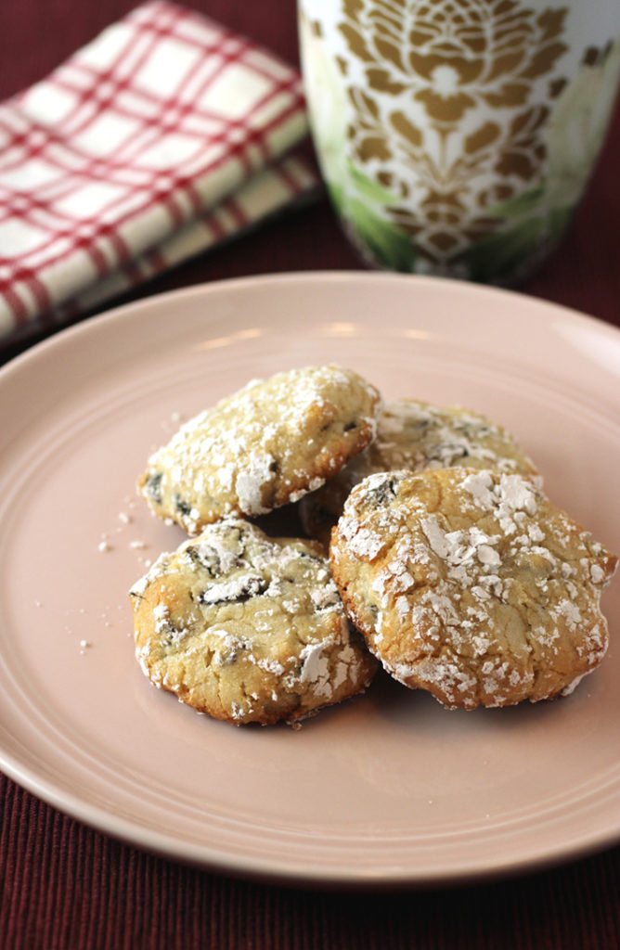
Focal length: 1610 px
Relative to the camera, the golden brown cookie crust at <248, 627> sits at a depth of 38.0 cm.
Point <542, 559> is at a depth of 38.2 cm.
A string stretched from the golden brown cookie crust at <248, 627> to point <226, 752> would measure 3.0 cm.
